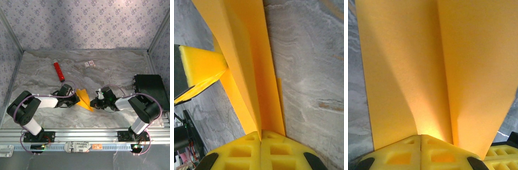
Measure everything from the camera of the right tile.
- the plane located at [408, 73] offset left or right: 0.6 cm left.
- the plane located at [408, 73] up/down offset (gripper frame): 4.7 cm up.
